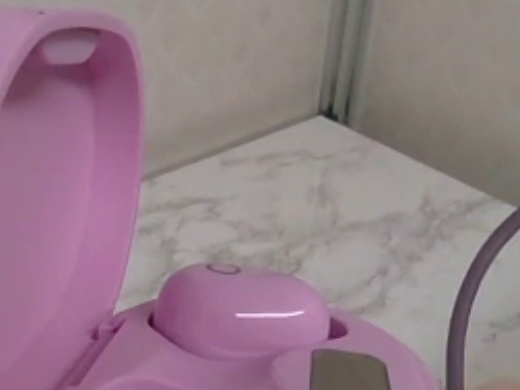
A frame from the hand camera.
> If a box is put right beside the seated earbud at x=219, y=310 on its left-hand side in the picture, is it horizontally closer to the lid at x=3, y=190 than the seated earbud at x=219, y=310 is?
Yes
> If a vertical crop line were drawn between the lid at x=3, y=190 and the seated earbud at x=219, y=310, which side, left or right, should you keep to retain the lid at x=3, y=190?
Left
